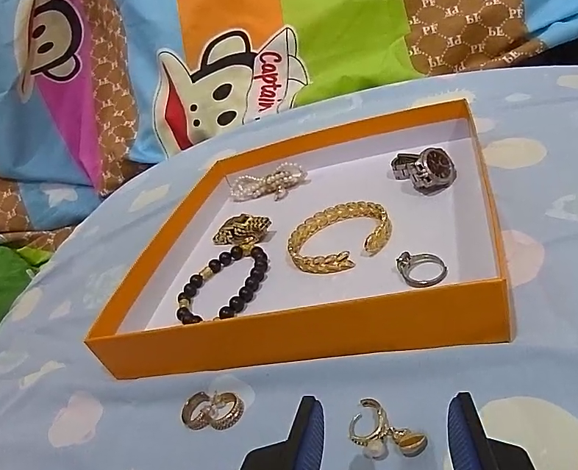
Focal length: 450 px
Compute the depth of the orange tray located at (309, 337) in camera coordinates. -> 175 mm
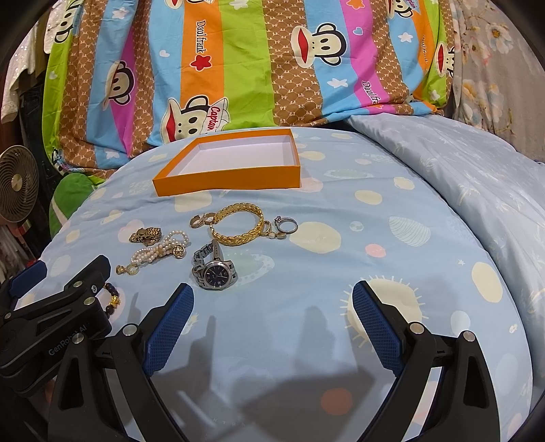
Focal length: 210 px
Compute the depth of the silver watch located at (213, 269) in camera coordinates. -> 155 mm
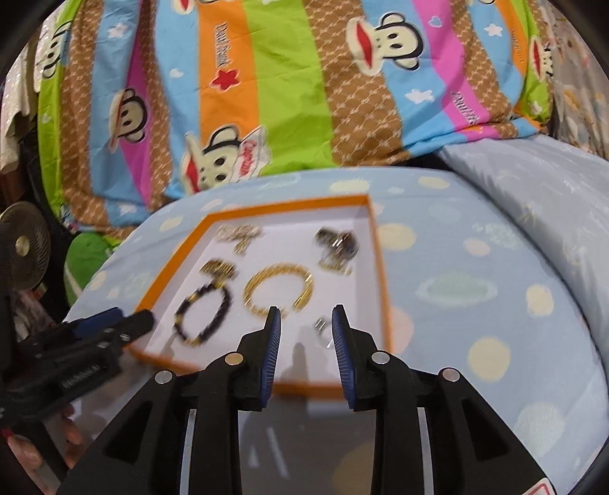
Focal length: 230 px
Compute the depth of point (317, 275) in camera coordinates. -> 209 mm
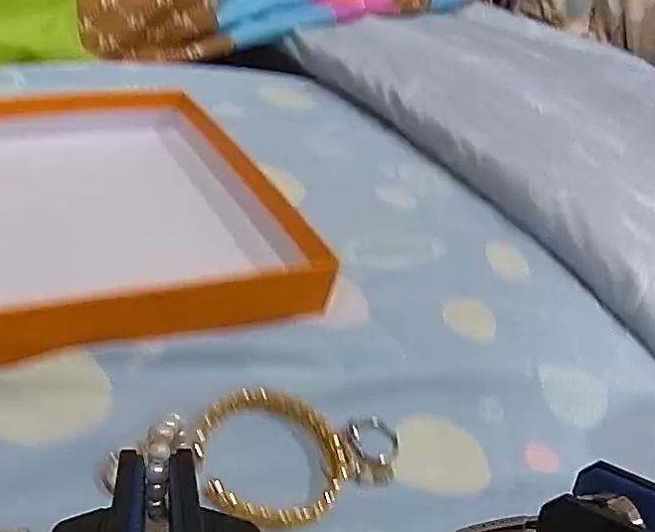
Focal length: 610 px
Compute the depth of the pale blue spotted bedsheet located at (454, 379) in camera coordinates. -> 291 mm
